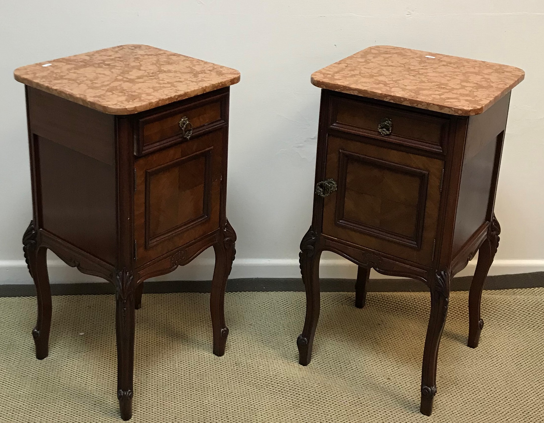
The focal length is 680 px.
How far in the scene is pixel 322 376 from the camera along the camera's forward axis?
2012 mm

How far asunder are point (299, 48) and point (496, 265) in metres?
1.07

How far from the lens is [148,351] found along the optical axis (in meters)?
2.07

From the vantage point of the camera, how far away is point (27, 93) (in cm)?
170

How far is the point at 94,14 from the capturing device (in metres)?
2.05

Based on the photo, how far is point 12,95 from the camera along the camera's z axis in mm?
2104

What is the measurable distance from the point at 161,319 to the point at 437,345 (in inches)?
35.5

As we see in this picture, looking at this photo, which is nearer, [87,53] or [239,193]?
[87,53]

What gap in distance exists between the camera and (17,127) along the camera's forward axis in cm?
215

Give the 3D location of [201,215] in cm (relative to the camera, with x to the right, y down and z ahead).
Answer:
(-19, 1, 183)

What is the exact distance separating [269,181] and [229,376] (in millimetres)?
682

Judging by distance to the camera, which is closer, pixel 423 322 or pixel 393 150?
pixel 393 150

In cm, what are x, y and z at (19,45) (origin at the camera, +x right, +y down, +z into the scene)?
(-76, -50, 206)

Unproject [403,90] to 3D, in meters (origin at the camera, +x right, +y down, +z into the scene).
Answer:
(0.31, -0.29, 1.63)

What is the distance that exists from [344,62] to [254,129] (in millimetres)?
481

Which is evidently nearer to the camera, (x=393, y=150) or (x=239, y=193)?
(x=393, y=150)

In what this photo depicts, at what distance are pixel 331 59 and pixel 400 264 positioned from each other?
2.45 feet

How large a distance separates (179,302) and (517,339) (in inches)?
44.1

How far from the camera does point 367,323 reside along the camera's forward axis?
2279 mm

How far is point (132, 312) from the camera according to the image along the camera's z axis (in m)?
1.71

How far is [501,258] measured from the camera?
97.9 inches
